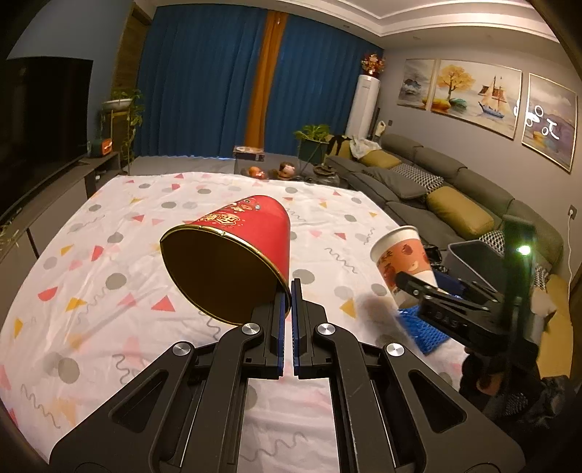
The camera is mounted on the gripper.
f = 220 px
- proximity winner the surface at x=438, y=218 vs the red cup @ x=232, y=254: the red cup @ x=232, y=254
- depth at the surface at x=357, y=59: 260 centimeters
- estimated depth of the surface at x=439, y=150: 199 centimeters
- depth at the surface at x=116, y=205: 35 centimeters
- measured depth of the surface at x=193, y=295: 14 centimeters
